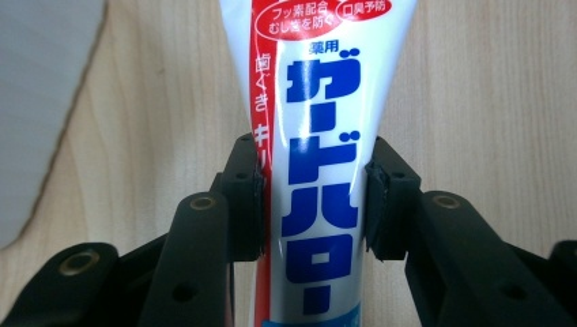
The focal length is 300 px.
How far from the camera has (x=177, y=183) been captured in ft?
0.446

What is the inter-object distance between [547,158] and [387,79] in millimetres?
96

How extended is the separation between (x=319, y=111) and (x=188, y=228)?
4.5cm

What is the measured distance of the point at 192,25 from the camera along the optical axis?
141 millimetres

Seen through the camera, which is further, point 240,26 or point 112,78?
point 112,78

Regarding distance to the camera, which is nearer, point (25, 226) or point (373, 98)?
point (373, 98)

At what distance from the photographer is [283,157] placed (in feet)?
0.279

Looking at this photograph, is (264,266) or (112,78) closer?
(264,266)

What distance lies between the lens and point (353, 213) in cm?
8.7

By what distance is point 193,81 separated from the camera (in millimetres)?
139

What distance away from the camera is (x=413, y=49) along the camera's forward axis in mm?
133

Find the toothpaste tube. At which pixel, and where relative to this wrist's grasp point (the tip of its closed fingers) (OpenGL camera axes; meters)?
[320, 136], offset (0.004, 0.003, 0.025)

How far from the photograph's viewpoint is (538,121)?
127 mm

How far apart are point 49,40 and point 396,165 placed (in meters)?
0.137

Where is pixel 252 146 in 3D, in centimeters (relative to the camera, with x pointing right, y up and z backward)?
(-1.2, 0.6, -9.8)

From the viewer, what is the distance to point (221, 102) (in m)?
0.137

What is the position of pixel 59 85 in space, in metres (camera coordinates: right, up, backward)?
(-0.099, 0.034, -0.126)

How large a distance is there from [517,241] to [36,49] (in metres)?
0.207
